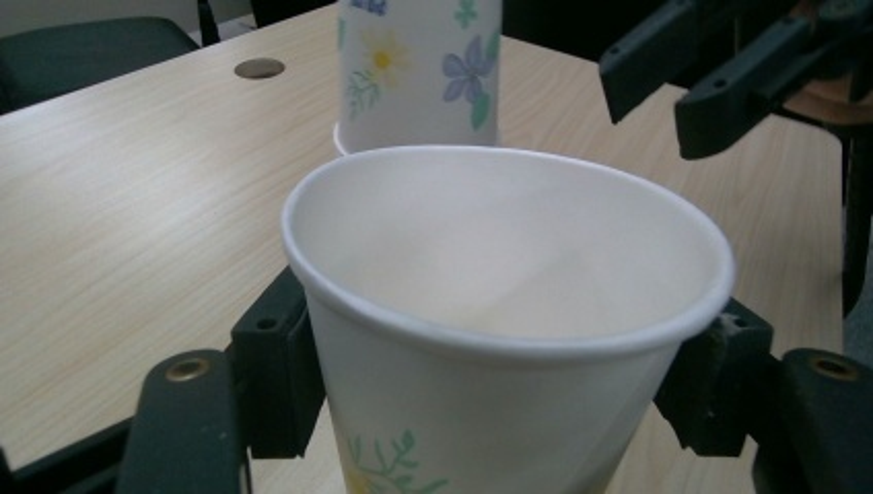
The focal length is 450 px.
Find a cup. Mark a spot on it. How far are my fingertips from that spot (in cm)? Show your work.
Where the fingertips would meet: pixel (475, 276), depth ≈ 11.4 cm
Cup: pixel (418, 46), depth ≈ 14.3 cm
Forward = object depth - fingertip depth = 14.3 - 11.4 = 2.9 cm
Right of the fingertips ≈ -1.5 cm
Down from the fingertips ≈ -7.2 cm
Distance = sqrt(forward^2 + right^2 + down^2) = sqrt(2.9^2 + (-1.5)^2 + (-7.2)^2) = 7.9 cm
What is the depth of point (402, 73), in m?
0.15
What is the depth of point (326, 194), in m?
0.08
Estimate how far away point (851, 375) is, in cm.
6.1
